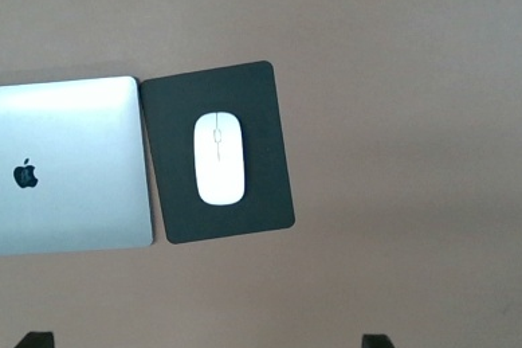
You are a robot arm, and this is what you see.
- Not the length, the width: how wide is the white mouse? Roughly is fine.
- 2 inches.
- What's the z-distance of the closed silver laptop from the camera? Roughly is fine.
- 25 inches.
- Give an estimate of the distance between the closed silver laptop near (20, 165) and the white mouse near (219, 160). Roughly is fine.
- 10 inches.
